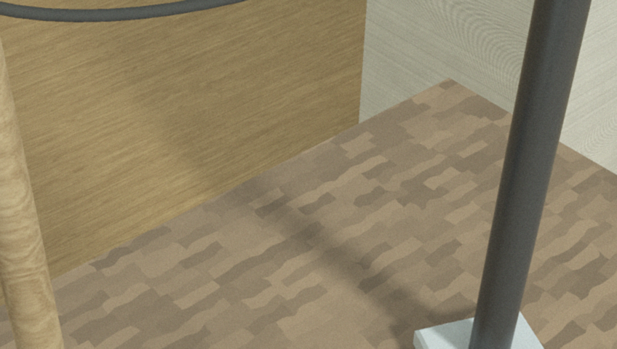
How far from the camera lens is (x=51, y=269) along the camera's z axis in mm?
1923

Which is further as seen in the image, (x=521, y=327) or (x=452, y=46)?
(x=452, y=46)

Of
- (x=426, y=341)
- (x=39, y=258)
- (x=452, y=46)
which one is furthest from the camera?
(x=452, y=46)

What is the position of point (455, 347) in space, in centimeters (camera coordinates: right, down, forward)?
(8.4, 9.9, 55.2)

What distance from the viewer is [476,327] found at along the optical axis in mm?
529

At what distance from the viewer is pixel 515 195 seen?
1.517 ft

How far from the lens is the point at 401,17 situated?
3.996 ft

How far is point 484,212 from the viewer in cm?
66.7

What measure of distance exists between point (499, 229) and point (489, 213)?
18.8 centimetres

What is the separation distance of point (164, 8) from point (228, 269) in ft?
0.961

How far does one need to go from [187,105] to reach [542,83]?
1996 mm

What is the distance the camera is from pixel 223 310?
59.1 centimetres

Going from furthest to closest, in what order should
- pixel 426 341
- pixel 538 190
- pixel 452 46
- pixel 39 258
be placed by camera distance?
pixel 452 46, pixel 426 341, pixel 538 190, pixel 39 258

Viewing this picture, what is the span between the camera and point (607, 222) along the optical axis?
2.172 feet

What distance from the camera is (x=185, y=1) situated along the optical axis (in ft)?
1.163

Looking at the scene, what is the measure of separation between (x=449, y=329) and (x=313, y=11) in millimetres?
2257

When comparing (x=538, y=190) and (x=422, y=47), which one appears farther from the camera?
(x=422, y=47)

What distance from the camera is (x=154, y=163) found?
2191 millimetres

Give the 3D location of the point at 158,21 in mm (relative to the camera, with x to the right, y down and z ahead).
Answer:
(-418, -426, 2686)

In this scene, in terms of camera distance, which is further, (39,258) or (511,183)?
(511,183)

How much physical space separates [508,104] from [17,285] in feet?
2.712

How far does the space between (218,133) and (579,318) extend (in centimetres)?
174.7

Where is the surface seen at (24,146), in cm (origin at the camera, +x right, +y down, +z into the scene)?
(-65.7, -6.5, 223.1)
